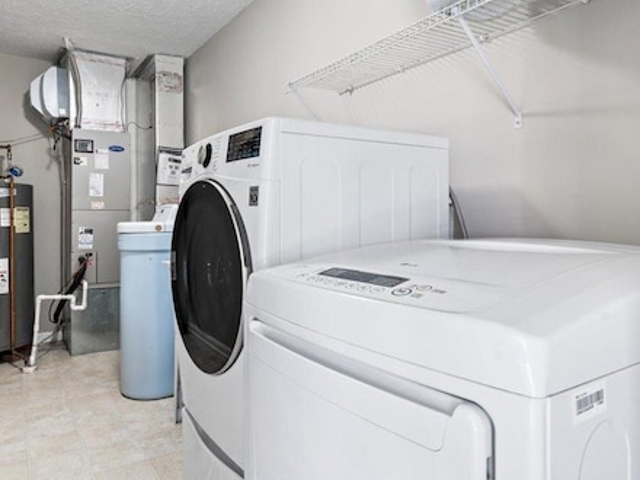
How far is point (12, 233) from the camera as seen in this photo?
3.19m

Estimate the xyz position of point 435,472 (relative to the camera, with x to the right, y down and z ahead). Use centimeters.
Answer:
(14, 29, 62)

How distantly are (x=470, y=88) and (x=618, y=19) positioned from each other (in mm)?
457

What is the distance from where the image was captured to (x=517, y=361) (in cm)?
56

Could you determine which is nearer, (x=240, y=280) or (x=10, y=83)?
(x=240, y=280)

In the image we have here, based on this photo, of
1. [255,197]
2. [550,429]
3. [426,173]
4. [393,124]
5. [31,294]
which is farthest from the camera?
[31,294]

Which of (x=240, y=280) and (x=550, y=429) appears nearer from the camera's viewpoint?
(x=550, y=429)

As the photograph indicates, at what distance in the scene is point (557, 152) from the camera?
143cm

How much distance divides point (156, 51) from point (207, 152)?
276cm

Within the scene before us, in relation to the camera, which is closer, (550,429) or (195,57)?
(550,429)

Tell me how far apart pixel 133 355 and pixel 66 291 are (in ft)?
4.14

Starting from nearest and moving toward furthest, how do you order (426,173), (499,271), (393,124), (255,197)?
(499,271) → (255,197) → (426,173) → (393,124)

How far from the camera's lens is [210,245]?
1449mm

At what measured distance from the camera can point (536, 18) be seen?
4.64 ft

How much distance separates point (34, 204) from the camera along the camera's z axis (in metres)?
3.78

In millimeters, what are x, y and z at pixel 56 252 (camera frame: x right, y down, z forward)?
(-2342, 110, 3941)

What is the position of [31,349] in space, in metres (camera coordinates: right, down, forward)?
(-2.23, 0.85, 3.43)

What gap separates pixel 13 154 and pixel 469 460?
4.31 meters

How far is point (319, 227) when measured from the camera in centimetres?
126

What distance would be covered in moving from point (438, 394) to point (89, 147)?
3670 mm

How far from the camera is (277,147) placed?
3.86ft

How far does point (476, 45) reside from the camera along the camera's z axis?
1318mm

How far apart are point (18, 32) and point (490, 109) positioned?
342 cm
